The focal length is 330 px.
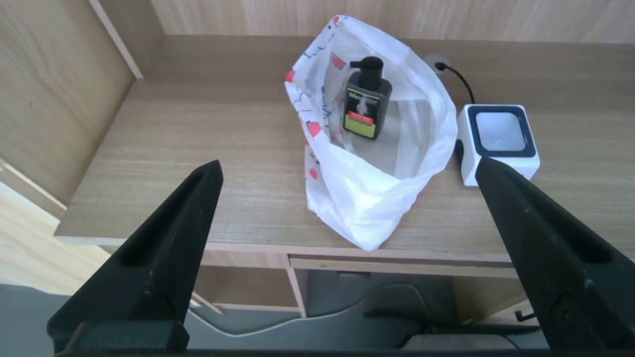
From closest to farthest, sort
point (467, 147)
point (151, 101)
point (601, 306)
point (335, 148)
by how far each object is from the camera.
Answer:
point (601, 306) < point (335, 148) < point (467, 147) < point (151, 101)

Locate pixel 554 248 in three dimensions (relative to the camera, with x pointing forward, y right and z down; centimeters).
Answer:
(8.5, 6.2, 1.6)

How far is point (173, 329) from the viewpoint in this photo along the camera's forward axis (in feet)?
0.218

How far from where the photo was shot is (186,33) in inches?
26.82

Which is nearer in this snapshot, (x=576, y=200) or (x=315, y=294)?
(x=576, y=200)

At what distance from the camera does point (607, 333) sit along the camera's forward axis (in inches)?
2.73

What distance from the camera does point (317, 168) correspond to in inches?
18.21

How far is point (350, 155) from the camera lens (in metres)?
0.362

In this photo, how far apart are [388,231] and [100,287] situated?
35.7 centimetres

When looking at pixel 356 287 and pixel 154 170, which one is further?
pixel 356 287

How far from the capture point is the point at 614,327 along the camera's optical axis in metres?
0.068

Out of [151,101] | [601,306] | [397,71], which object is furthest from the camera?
[151,101]

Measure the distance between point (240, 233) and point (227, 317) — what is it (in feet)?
2.315

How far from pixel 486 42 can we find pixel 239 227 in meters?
0.609

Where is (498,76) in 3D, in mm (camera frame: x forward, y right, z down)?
(611, 342, -205)

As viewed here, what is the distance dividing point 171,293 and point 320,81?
1.583ft

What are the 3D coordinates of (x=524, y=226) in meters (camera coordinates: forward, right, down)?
(0.098, 0.063, 0.012)

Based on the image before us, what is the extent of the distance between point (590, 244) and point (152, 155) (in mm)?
541

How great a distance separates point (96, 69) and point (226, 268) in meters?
0.643

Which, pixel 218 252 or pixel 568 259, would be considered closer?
pixel 568 259

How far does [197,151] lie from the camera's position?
518 mm

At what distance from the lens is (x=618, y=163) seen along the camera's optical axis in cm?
50.9

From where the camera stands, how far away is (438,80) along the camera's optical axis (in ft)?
1.631
